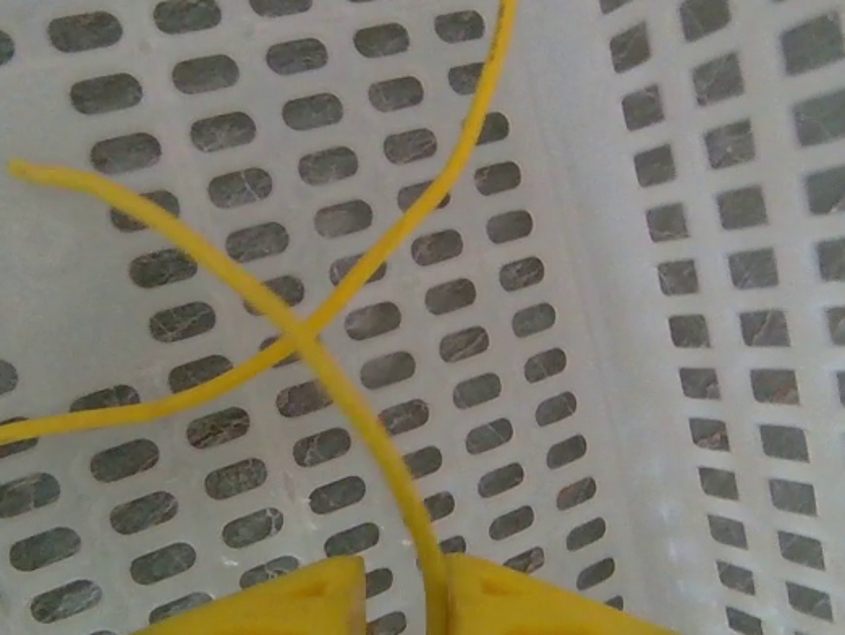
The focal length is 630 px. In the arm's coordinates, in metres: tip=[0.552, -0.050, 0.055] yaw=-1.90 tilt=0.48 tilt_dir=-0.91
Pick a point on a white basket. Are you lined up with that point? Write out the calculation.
White basket: at (636, 352)
Spot straight below the gripper: (369, 528)
Offset right in the image ≈ 0.053 m
Offset up in the image ≈ 0.032 m
Image right, in the arm's axes = (cos(yaw), sin(yaw)) = (cos(-1.90), sin(-1.90)) = (-0.323, -0.946)
Image up, in the arm's axes = (-sin(yaw), cos(yaw)) = (0.946, -0.323)
Move = offset right × image right + offset up × image up = 0.053 × (-0.323, -0.946) + 0.032 × (0.946, -0.323) = (0.013, -0.060) m
Target = tip + move = (0.552, -0.050) + (0.013, -0.060) = (0.565, -0.110) m
Distance to move = √(0.013² + (-0.060)²) = 0.061 m
Lined up (within 0.02 m)? 0.061 ≥ 0.02, so no
